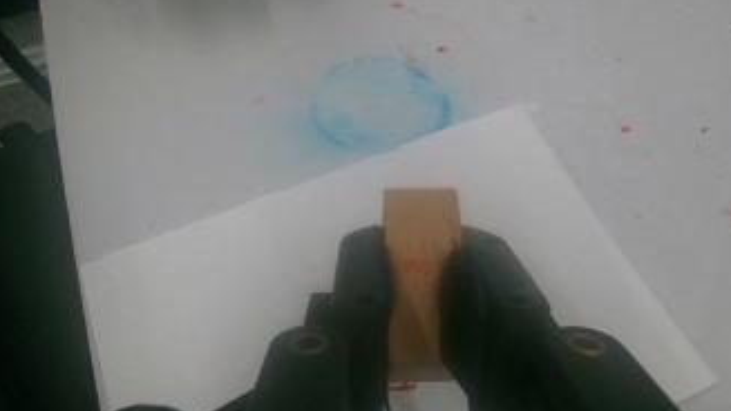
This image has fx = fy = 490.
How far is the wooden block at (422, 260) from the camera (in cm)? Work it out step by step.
True size ≈ 4.3 cm
Edge pixels: (422, 188), (422, 380)
Apparent size = 380 − 188 = 192 px
Depth = focal length × true size / apparent size = 490 × 4.3 / 192 = 11.0 cm
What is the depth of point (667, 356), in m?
0.133
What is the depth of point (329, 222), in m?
0.148
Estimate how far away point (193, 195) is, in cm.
15.0
